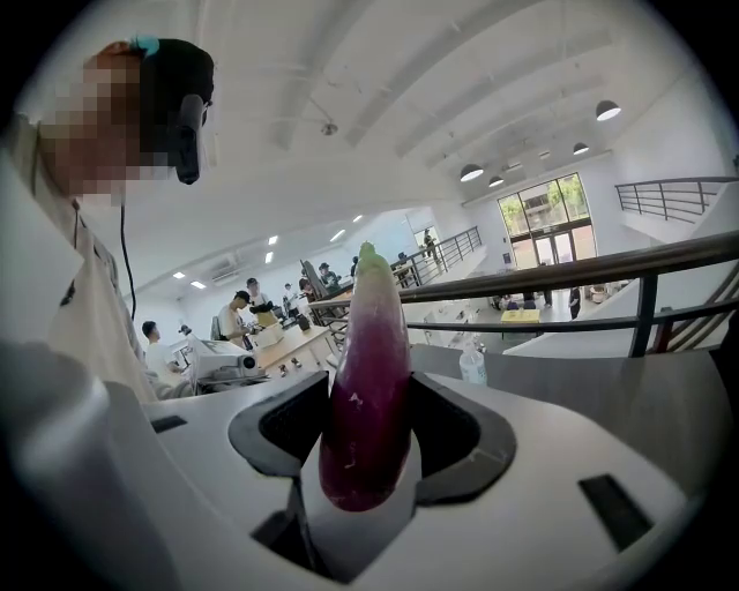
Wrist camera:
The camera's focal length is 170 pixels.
Which of these is closer to the viewer: the point at (x=378, y=334) or the point at (x=335, y=140)?
=> the point at (x=378, y=334)
Which of these is closer to the viewer: the eggplant located at (x=370, y=381) or the point at (x=439, y=358)?
=> the eggplant located at (x=370, y=381)
Which of these is closer to the viewer: the point at (x=383, y=304) or the point at (x=232, y=222)?
=> the point at (x=383, y=304)
Which of these is closer to the viewer: the point at (x=358, y=393) or the point at (x=371, y=272)?
=> the point at (x=358, y=393)
